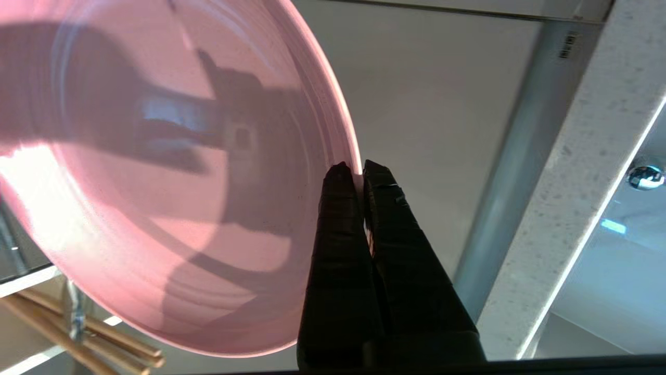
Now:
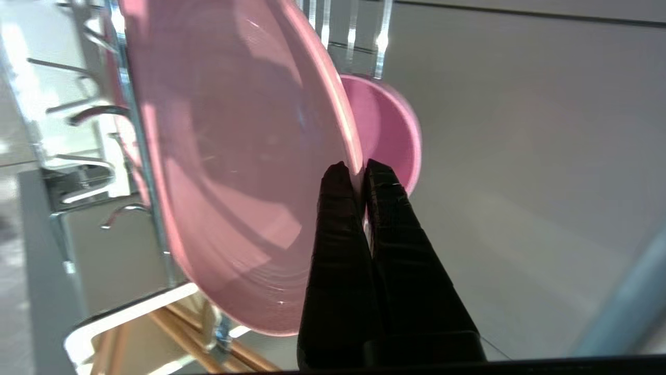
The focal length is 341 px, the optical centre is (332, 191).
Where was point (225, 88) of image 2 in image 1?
[49, 75]
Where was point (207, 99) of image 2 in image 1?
[37, 86]
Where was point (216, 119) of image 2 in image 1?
[49, 105]
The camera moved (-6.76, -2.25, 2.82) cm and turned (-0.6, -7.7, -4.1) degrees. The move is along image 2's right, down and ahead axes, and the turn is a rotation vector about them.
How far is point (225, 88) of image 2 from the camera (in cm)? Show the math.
Same point in image 1: (49, 75)
Lens distortion: small
Corrected for the turn = (49, 75) rotated by (0.6, 7.7, 4.1) degrees = (126, 65)
Parallax in x = 126 − 225 = -99 px
Pixels from centre = 126 − 332 = -206 px
Depth = (focal length × move right − pixels from centre × move ahead) / parallax = (341 × (-6.76) − (-206) × 2.82) / (-99) = (-2305.16 − (-580.92)) / (-99) = -1724.24 / (-99) = 17.4 cm
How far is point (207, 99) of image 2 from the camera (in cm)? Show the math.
Same point in image 1: (37, 86)
Lens distortion: small
Corrected for the turn = (37, 86) rotated by (0.6, 7.7, 4.1) degrees = (116, 75)
Parallax in x = 116 − 207 = -91 px
Pixels from centre = 116 − 332 = -216 px
Depth = (focal length × move right − pixels from centre × move ahead) / parallax = (341 × (-6.76) − (-216) × 2.82) / (-91) = (-2305.16 − (-609.12)) / (-91) = -1696.04 / (-91) = 18.6 cm
